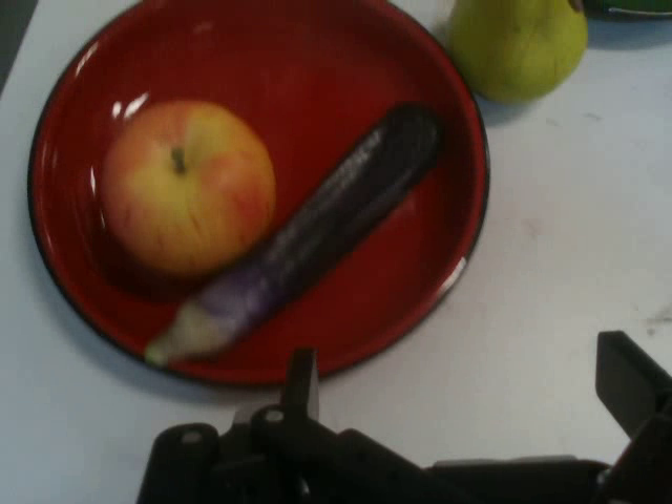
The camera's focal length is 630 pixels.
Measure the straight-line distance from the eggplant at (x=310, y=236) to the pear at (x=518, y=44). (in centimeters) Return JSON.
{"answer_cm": 15}
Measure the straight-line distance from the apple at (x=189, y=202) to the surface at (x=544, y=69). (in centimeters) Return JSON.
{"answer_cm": 20}
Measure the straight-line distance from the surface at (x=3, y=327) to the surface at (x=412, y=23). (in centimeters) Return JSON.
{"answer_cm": 28}
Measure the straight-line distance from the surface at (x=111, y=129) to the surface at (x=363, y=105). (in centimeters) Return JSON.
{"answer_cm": 15}
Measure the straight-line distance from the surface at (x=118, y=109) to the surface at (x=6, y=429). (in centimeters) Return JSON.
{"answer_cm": 18}
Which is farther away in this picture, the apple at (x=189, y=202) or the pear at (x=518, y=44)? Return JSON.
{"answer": "pear"}
